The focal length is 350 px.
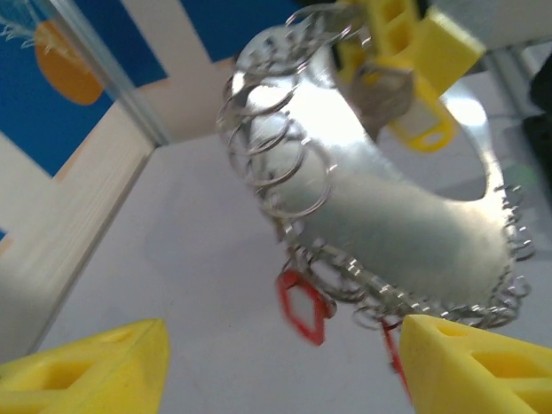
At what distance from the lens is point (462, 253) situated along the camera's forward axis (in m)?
0.14

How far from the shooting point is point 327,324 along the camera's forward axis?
391 mm

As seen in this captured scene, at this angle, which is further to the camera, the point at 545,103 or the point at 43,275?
the point at 43,275

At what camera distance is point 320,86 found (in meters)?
0.11

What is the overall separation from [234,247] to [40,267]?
0.35 meters

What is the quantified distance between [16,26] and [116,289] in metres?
0.50

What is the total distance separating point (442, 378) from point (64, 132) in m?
0.77

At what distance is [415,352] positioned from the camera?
0.276 ft

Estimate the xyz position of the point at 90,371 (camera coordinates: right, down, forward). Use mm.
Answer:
(-36, 32, 67)

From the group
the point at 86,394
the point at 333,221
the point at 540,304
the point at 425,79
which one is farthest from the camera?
the point at 540,304

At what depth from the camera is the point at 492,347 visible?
0.07 m

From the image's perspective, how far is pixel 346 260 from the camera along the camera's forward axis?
0.11 metres

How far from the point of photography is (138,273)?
0.57 m

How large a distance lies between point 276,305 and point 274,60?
14.45 inches

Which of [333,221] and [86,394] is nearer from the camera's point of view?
[86,394]

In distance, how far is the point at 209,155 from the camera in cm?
72.7

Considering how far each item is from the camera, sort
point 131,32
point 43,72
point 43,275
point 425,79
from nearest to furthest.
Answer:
1. point 425,79
2. point 43,275
3. point 43,72
4. point 131,32

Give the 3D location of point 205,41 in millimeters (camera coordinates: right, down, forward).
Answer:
(-141, -331, 691)

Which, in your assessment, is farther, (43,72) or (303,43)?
(43,72)

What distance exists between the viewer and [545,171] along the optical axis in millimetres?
412

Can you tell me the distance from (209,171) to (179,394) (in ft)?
1.32

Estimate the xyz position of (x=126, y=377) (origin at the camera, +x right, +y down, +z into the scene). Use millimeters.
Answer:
(-31, 35, 72)

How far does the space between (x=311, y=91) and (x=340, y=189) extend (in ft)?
0.11
